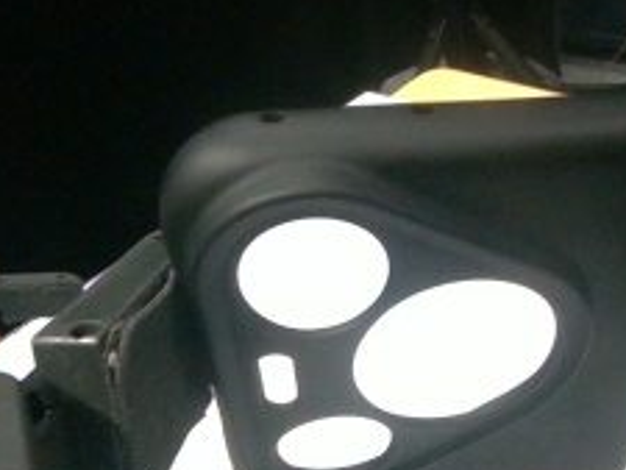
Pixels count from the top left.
Is the gap between the camera and the surface at (410,20) smaller than 3000 millimetres? Answer: yes
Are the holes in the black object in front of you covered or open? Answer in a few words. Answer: Open, with white showing through
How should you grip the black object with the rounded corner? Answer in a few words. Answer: Gently, by its outer edges
For this image, determine the depth of the black phone case at (466,346). Roughly is fine. Answer: 82 millimetres
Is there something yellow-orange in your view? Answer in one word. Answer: Yes
